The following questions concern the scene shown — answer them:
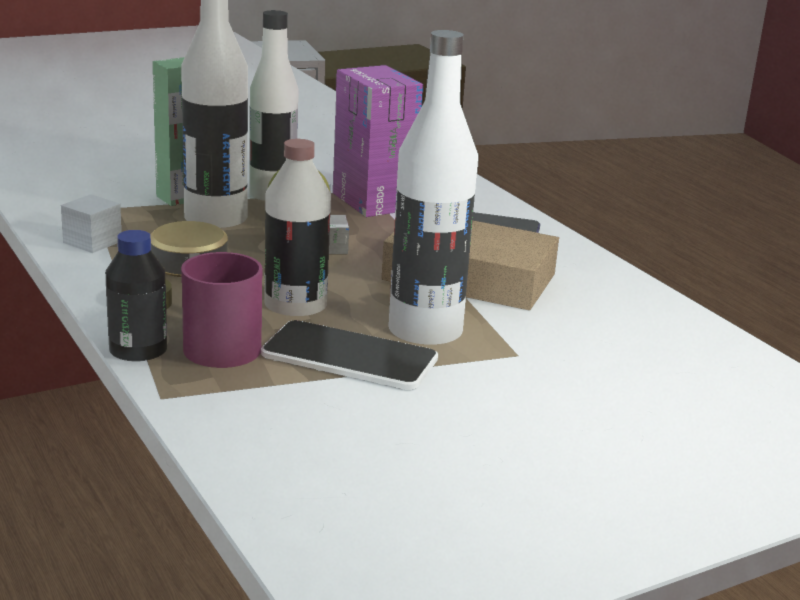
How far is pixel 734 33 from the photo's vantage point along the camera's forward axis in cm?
432.2

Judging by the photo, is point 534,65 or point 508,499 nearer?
point 508,499

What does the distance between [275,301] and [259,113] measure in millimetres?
341

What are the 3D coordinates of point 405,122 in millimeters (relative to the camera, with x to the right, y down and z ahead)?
(7, -216, 1492)

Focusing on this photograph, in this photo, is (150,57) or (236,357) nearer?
(236,357)

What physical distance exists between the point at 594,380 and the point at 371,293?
0.28 metres

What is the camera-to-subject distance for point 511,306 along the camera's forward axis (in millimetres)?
1308

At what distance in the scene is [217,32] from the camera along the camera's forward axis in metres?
1.38

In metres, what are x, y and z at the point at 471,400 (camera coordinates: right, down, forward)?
(0.065, 0.092, 1.123)

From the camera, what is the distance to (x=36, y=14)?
2.23 metres

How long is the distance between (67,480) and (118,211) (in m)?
1.01

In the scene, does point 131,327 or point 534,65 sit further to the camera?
point 534,65

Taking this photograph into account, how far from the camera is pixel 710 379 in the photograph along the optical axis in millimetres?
1187

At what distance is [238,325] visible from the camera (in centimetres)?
113.8

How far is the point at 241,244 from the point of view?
55.93 inches

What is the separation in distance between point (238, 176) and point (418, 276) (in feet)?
1.17

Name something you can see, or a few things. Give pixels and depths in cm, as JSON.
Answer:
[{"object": "mug", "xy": [222, 309], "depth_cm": 112.6}]

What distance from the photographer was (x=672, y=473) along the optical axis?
1.03 metres
